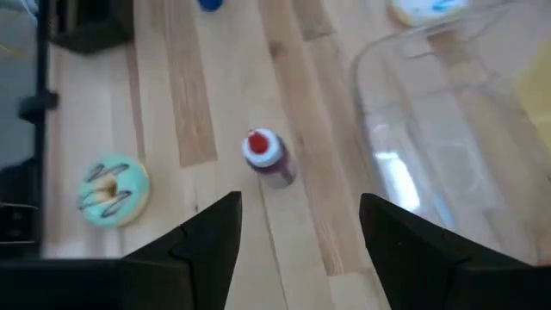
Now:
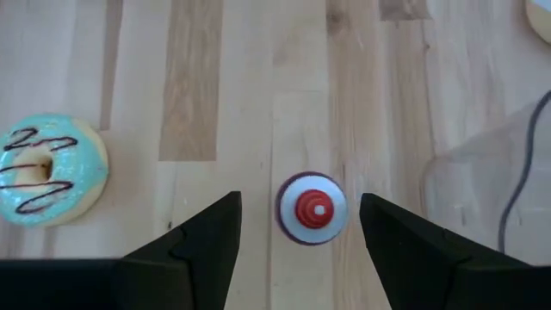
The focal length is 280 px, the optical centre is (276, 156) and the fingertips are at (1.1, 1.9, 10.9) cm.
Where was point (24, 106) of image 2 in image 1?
[91, 156]
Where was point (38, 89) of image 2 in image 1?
[95, 144]
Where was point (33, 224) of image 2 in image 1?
[111, 223]
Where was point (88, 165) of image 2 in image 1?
[137, 179]
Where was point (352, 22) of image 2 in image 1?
[287, 48]
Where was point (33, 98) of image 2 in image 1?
[93, 151]
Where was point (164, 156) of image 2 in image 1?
[183, 165]
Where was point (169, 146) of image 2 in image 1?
[185, 158]
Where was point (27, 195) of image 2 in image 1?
[105, 206]
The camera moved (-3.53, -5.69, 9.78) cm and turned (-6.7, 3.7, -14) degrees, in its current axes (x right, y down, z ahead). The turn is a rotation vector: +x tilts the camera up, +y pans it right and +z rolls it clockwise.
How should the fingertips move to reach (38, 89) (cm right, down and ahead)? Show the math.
In image 1: (95, 144)
Lens distortion: small
With the camera's turn undone = (95, 144) rotated by (6.7, -3.7, 14) degrees = (77, 61)
Shift in x = 77 - 38 = 39 px
Pixels from centre = 77 - 276 = -199 px
Depth = (focal length × move right - pixels from centre × move ahead) / shift = (280 × (-3.53) - (-199) × 9.78) / 39 = (-988.4 - (-1946.22)) / 39 = 957.82 / 39 = 24.6 cm
Right of the camera ≈ -21.2 cm
Down from the camera ≈ -6.0 cm
Offset = (right, down, depth) - fingertips = (-21.2, -6.0, 24.6) - (1.1, 1.9, 10.9) = (-22.3, -7.9, 13.7) cm
Between the fingers? no
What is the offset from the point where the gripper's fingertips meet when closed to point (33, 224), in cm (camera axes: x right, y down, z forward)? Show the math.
In image 1: (111, 223)
Lens distortion: small
With the camera's turn undone = (111, 223) rotated by (6.7, -3.7, 14) degrees = (80, 147)
Shift in y = 147 - 224 = -77 px
Pixels from centre = 147 - 156 = -9 px
Depth = (focal length × move down - pixels from centre × move ahead) / shift = (280 × (-5.69) - (-9) × 9.78) / (-77) = (-1593.2 - (-88.02)) / (-77) = -1505.18 / (-77) = 19.5 cm
Right of the camera ≈ -17.1 cm
Down from the camera ≈ 4.8 cm
Offset = (right, down, depth) - fingertips = (-17.1, 4.8, 19.5) - (1.1, 1.9, 10.9) = (-18.2, 2.9, 8.6) cm
Between the fingers? no
